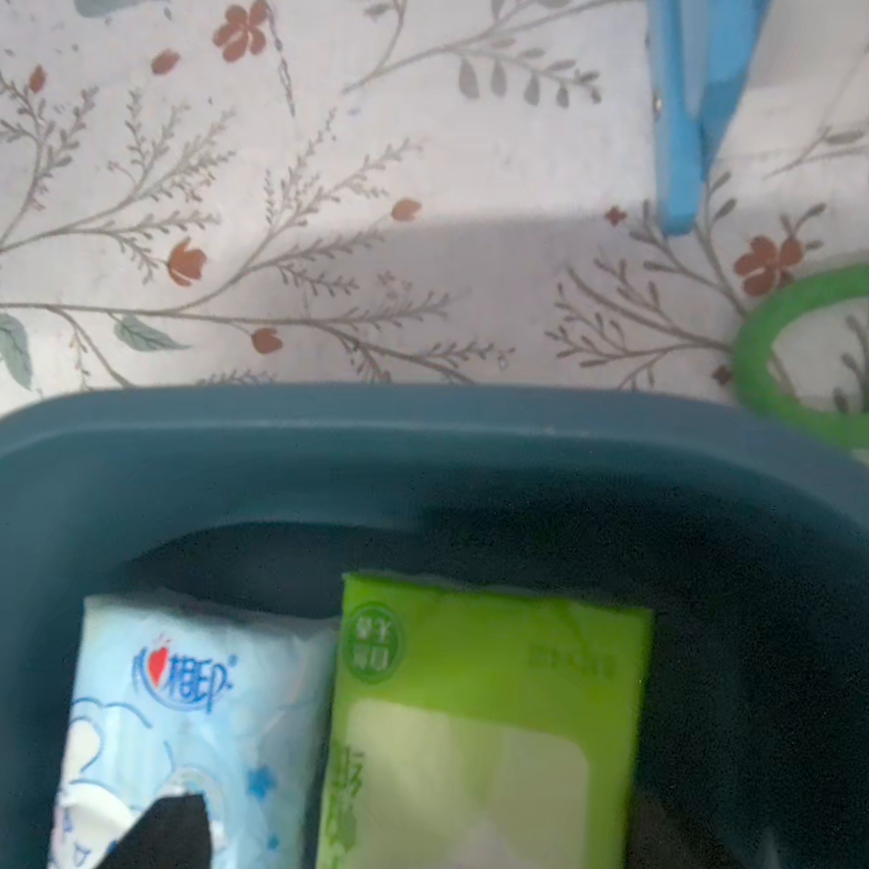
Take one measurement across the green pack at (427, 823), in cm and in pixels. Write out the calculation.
True size: about 4.7 cm
Edges: (321, 814), (624, 842)
Size in pixels = sqrt((624 - 321)^2 + (842 - 814)^2) = 304 px
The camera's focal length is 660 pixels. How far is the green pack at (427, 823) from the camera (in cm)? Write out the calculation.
Distance = focal length * true size / size in pixels = 660 * 4.7 / 304 = 10.2 cm
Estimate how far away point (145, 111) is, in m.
0.179
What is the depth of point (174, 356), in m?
0.167
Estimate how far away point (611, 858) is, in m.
0.095
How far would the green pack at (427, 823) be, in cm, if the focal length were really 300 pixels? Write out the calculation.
Distance = focal length * true size / size in pixels = 300 * 4.7 / 304 = 4.6 cm
